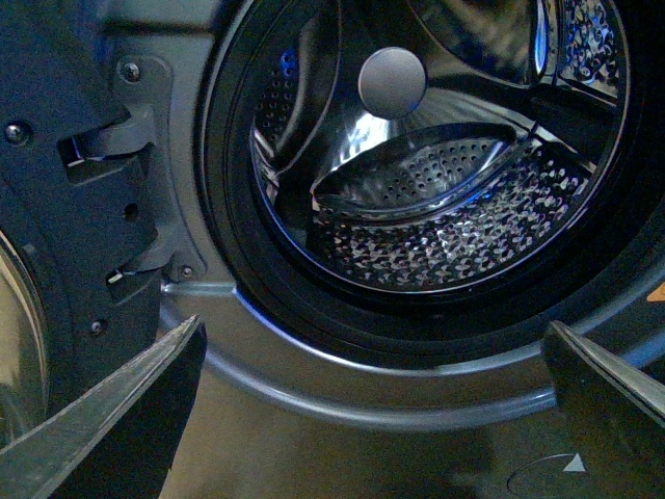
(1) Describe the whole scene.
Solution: The camera looks into an open front-loading washing machine with a shiny, perforated metal interior. The door is swung open on the left, showing its hinge and screws. Two dark gripper fingers reach in from the lower left and lower right.
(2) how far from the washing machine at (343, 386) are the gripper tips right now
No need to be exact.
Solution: Approx. 31 cm
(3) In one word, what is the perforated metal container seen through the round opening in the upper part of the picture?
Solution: Drum
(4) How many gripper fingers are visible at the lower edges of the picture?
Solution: There are two gripper fingers, one on each side.
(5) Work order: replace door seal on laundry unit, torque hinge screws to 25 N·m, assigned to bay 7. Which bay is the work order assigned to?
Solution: Bay 7
